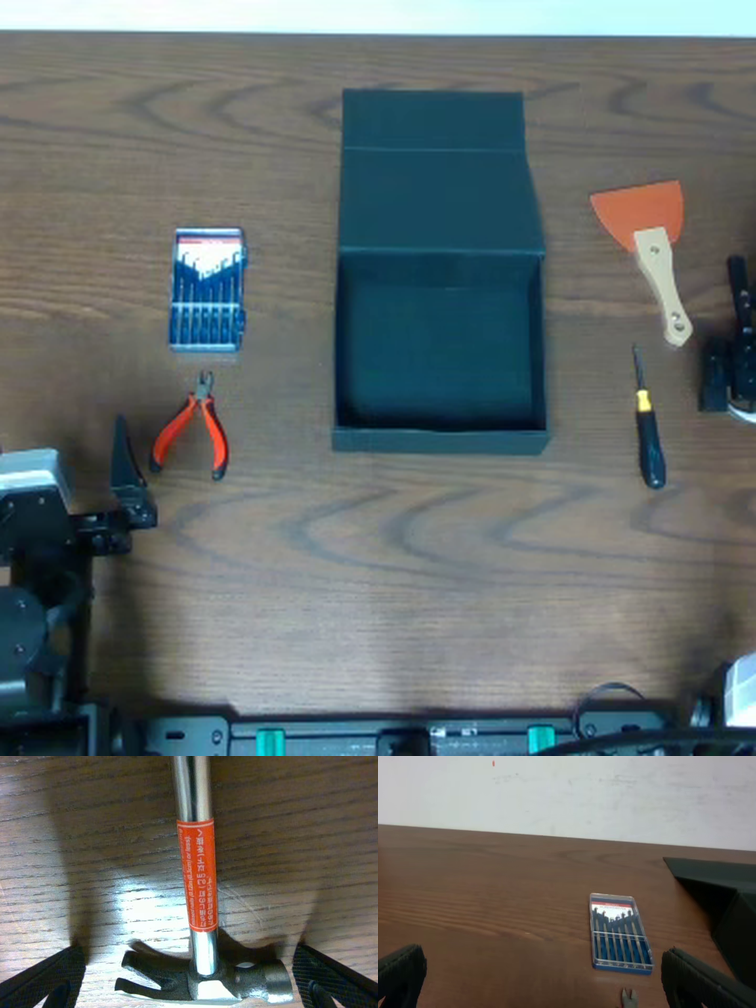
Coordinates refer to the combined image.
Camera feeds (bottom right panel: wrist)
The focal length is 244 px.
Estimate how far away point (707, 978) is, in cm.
7.0
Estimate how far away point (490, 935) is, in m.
0.330
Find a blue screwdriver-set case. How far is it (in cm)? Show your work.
Location: (621, 934)
Edges: (591, 935), (644, 932)
Apparent span = √((644 − 591)² + (935 − 932)²) = 53 px
True span ≈ 7.1 cm
Distance = focal length × true span / apparent span = 244 × 7.1 / 53 = 32.7 cm
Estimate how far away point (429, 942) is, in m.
0.316
